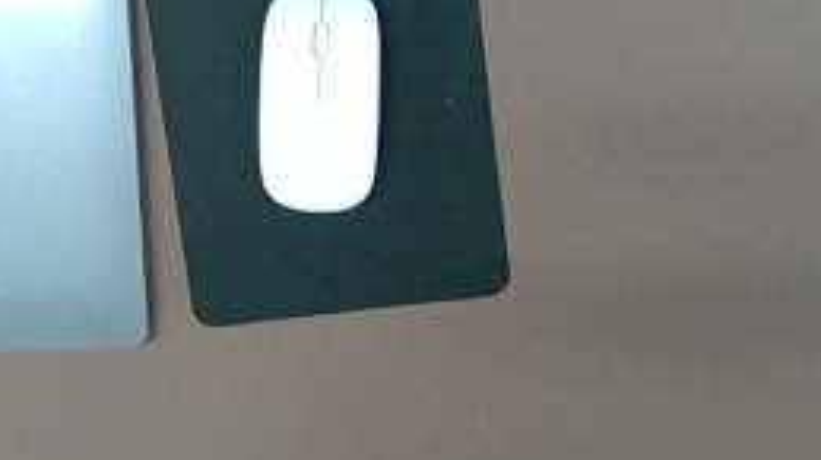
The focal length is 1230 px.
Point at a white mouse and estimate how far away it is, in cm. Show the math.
Location: (321, 36)
Edge pixels: (261, 96), (378, 96)
Size in the image = 378 - 261 = 117 px
Real size: about 5.7 cm
Depth = focal length * real size / size in the image = 1230 * 5.7 / 117 = 59.9 cm
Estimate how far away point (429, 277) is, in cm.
63.0
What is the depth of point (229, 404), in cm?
64.7
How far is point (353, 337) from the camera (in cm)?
63.8
